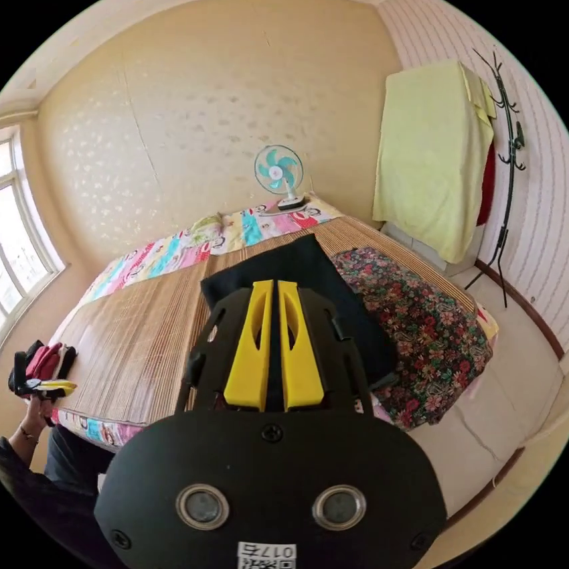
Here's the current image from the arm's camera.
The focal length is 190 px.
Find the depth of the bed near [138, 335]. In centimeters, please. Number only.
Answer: 57.1
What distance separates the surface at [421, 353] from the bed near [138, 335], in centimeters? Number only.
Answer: 87.4
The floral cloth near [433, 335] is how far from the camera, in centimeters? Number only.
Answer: 30.9
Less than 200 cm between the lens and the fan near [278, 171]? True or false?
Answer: true
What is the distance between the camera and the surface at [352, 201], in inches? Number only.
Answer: 60.0
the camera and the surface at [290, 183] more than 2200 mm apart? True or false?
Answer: false
